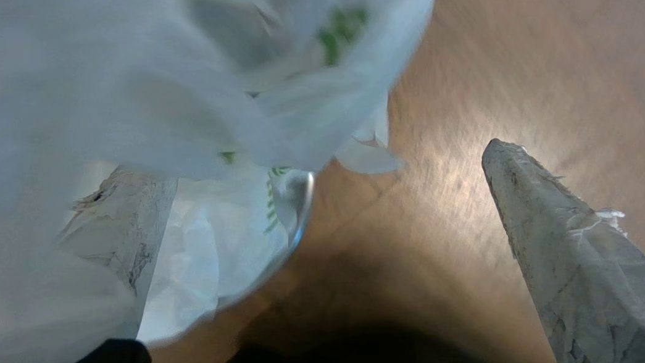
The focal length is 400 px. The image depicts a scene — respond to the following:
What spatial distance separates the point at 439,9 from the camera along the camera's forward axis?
18.57 inches

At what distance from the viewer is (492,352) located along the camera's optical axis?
749mm

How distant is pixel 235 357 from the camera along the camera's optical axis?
651 millimetres

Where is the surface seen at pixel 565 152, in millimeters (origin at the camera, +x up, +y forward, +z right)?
(42, 579, 344)

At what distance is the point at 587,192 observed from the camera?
61.0cm

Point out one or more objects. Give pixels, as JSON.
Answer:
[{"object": "trash bag", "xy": [91, 73]}]

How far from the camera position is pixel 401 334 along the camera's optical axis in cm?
70.0

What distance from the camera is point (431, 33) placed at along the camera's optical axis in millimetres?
480

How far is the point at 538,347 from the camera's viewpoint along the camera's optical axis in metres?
0.750

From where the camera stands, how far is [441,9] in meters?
0.472

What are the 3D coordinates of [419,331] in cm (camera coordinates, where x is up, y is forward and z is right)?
(-25.9, 70.1, 16.6)
